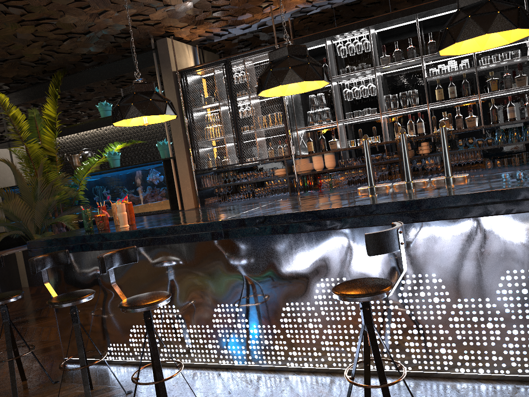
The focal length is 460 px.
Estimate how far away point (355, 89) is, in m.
5.860
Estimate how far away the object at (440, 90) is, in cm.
560.6
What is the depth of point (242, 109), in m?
6.535
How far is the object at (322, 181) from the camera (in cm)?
620.7
